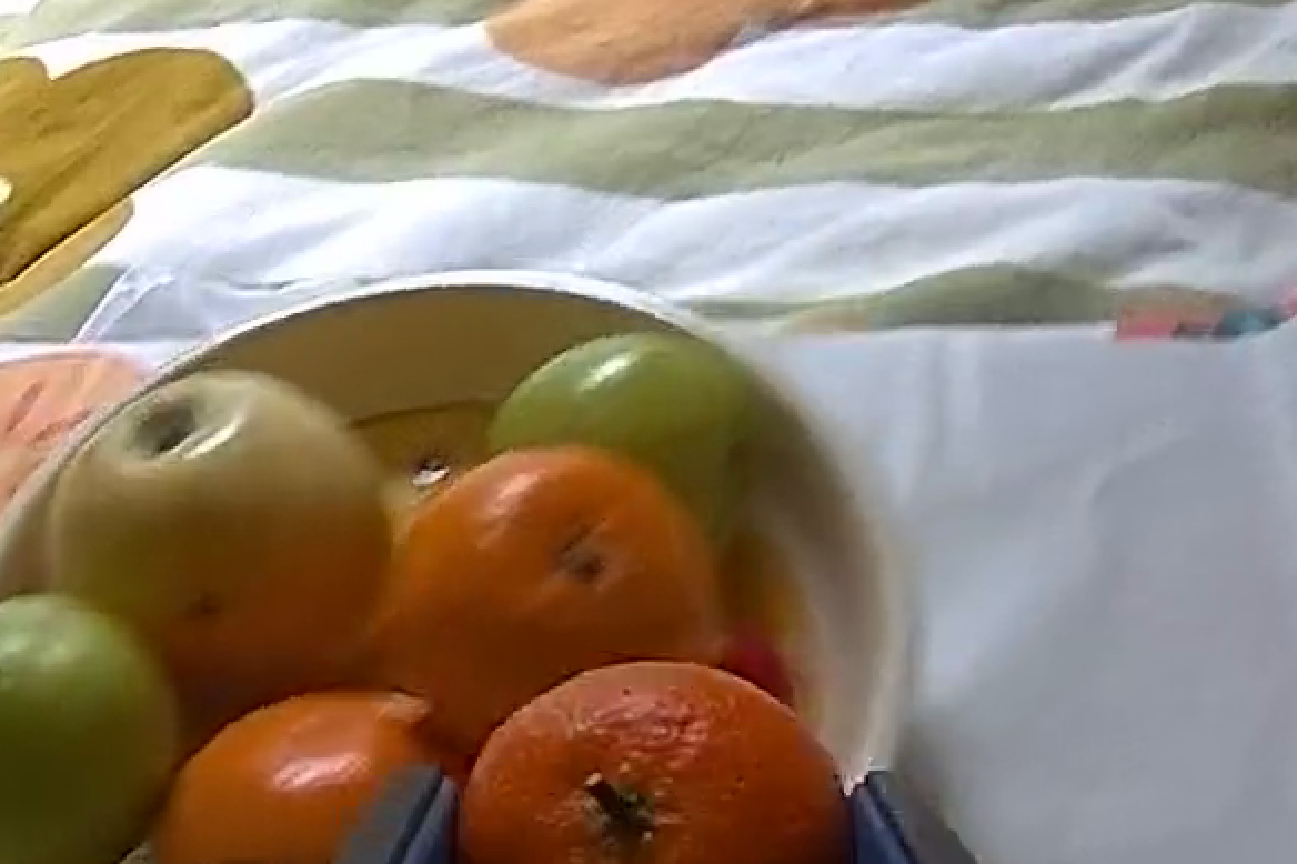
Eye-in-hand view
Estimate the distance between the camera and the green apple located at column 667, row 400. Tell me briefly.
I'd say 32.8 cm.
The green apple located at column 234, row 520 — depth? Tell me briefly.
Roughly 30.7 cm from the viewpoint.
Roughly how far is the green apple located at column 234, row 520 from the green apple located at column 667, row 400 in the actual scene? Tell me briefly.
8.8 cm or so.
